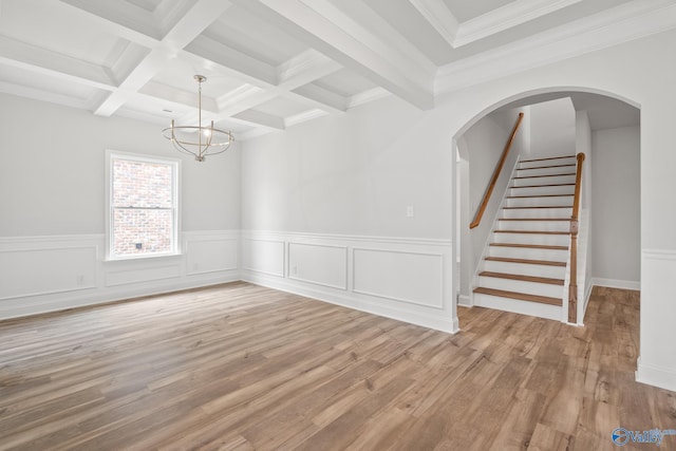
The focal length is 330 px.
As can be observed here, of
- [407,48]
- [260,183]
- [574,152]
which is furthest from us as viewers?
[574,152]

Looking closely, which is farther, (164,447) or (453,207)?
(453,207)

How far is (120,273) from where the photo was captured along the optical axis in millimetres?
4699

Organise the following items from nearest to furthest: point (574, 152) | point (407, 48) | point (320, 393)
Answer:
point (320, 393)
point (407, 48)
point (574, 152)

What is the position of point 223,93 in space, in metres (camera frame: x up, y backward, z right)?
(1.67, -4.17, -1.45)

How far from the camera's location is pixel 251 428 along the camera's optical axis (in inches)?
73.2

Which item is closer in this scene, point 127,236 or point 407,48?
point 407,48

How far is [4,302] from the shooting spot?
3816mm

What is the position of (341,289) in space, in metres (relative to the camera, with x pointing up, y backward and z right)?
(-0.87, -4.43, 0.05)

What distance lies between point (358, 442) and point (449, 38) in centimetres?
303

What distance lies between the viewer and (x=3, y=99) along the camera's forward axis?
3.79 m

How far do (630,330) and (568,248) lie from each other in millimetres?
1210

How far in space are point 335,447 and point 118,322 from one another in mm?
3133

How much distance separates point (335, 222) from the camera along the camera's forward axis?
4496 millimetres

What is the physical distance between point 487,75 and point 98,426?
3948 mm

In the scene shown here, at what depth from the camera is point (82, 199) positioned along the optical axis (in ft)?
14.3

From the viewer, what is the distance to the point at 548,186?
571 cm

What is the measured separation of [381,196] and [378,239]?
1.68 feet

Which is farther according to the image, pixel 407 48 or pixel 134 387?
pixel 407 48

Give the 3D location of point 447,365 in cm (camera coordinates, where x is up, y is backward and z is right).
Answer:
(-112, -262, 87)

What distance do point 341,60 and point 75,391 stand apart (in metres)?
3.02

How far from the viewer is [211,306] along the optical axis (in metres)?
4.32

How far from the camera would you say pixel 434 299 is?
352cm
